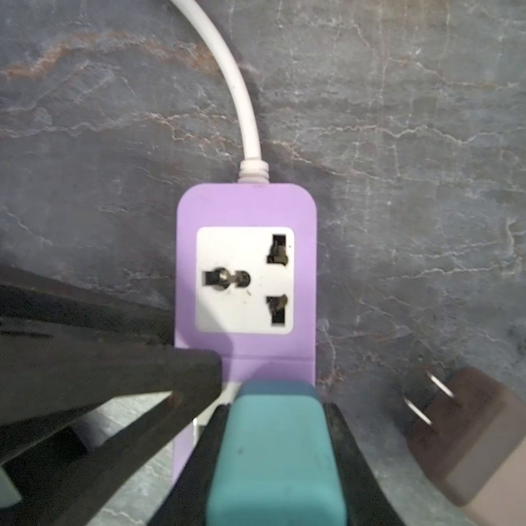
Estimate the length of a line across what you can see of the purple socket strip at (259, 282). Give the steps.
Actual size ≈ 4.8 cm
Endpoints: (176, 281), (315, 283)
Apparent size = sqrt((315 - 176)^2 + (283 - 281)^2) = 139 px
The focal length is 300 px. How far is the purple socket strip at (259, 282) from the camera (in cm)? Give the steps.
Depth = focal length * actual size / apparent size = 300 * 4.8 / 139 = 10.4 cm
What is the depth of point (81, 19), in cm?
14.1
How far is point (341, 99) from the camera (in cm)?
13.0
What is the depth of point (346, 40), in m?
0.13
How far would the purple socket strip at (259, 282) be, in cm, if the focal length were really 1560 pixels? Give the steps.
Depth = focal length * actual size / apparent size = 1560 * 4.8 / 139 = 53.9 cm
